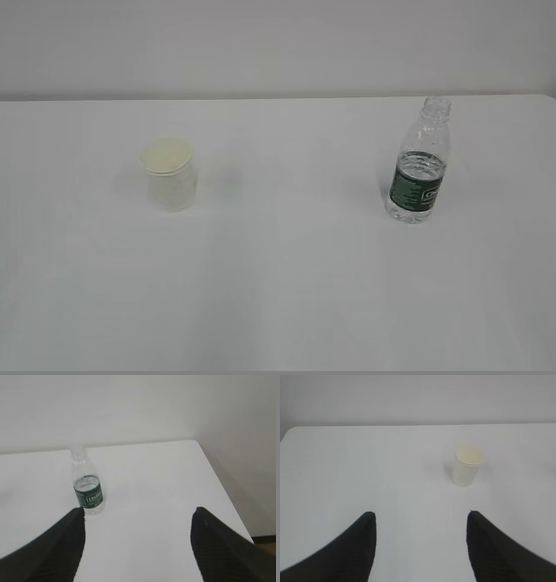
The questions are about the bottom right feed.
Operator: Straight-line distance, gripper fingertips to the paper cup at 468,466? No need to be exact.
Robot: 0.38 m
